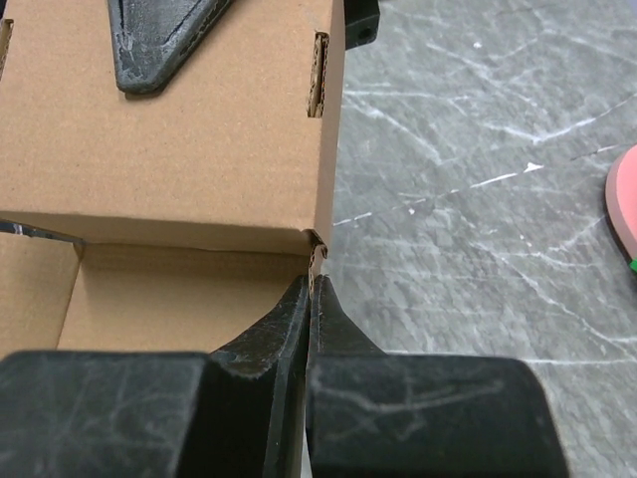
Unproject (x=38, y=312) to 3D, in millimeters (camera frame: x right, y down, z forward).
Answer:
(-119, 31, 161)

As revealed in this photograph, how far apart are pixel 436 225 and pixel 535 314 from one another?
130 mm

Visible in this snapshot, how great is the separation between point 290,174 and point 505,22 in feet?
1.776

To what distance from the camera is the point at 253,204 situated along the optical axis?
0.116 meters

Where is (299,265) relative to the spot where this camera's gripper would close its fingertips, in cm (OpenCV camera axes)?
(-0.6, -0.7, 1.4)

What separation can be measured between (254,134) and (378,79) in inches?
14.80

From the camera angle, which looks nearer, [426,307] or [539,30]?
[426,307]

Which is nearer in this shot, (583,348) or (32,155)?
(32,155)

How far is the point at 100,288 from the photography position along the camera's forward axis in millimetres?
165

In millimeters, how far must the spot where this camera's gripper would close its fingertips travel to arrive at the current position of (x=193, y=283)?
52

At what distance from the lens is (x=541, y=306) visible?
387 mm

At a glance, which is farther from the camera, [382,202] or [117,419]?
[382,202]

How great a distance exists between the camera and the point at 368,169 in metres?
0.411

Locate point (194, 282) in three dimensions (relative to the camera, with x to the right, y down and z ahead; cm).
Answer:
(-5.5, 1.9, 16.4)

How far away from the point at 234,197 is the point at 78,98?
0.203 feet

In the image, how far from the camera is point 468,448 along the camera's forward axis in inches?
1.15

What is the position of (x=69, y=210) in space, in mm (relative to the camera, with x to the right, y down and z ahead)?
(-78, -8, 117)

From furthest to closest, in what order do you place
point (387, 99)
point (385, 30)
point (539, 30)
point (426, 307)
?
point (539, 30)
point (385, 30)
point (387, 99)
point (426, 307)

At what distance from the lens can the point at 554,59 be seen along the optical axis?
0.506 meters

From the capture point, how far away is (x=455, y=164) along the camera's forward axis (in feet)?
1.407

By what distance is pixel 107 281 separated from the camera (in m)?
0.165

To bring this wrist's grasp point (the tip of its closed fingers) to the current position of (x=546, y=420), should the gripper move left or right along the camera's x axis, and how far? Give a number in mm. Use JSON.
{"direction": "right", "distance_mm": 23}

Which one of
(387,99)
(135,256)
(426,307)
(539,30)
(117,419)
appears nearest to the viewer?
(117,419)

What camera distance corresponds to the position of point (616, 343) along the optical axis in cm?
38.5

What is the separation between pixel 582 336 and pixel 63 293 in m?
0.432

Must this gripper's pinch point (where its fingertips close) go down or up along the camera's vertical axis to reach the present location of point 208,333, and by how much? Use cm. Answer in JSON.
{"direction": "down", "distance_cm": 2.1}

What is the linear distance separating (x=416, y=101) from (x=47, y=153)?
15.88 inches
